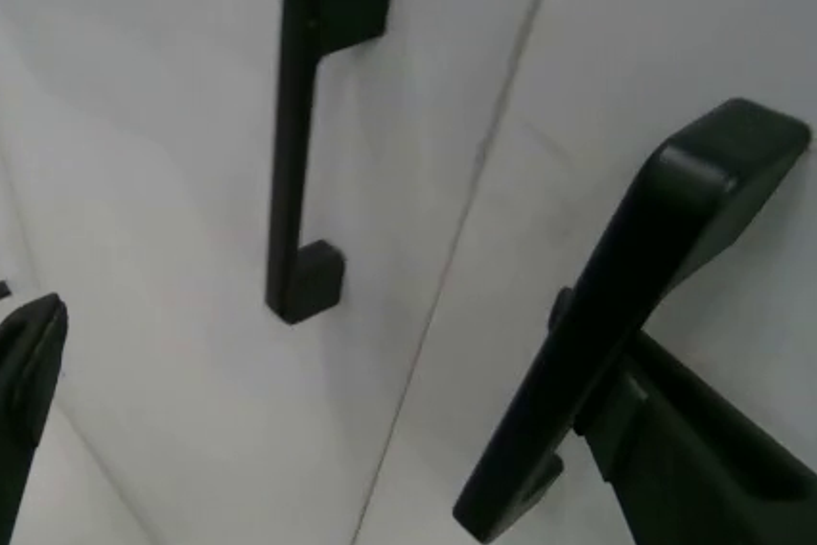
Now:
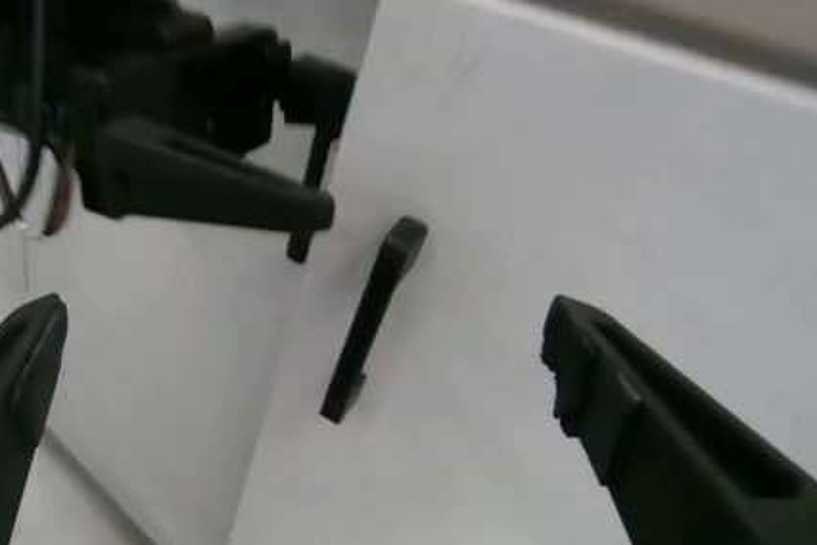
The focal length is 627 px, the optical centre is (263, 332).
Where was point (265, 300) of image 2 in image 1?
[260, 366]
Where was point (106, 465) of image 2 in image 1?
[143, 500]
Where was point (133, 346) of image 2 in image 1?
[134, 380]
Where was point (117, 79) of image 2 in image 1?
out of view
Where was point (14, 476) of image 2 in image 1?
on the gripper
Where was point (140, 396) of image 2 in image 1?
[153, 442]
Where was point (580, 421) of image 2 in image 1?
on the gripper
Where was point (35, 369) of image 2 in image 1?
on the gripper
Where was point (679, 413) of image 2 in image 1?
on the gripper
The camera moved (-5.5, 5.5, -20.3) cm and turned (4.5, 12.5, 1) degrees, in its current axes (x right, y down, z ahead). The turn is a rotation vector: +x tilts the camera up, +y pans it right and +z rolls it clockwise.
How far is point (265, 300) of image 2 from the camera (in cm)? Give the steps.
In image 1: (260, 366)
Lens distortion: small
Without the rotation = (260, 366) rotated by (-4.5, -12.5, -1) degrees = (121, 419)
Parallax in x = 121 − 265 = -144 px
Pixels from centre = 121 − 263 = -142 px
Depth = (focal length × move right − pixels from centre × move ahead) / parallax = (627 × (-5.5) − (-142) × (-20.3)) / (-144) = (-3448.5 − 2882.6) / (-144) = -6331.1 / (-144) = 44.0 cm
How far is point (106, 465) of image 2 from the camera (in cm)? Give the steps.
In image 1: (143, 500)
Lens distortion: small
Without the rotation = (143, 500) rotated by (-4.5, -12.5, -1) degrees = (-9, 572)
Parallax in x = -9 − 106 = -115 px
Pixels from centre = -9 − 263 = -272 px
Depth = (focal length × move right − pixels from centre × move ahead) / parallax = (627 × (-5.5) − (-272) × (-20.3)) / (-115) = (-3448.5 − 5521.6) / (-115) = -8970.1 / (-115) = 78.0 cm
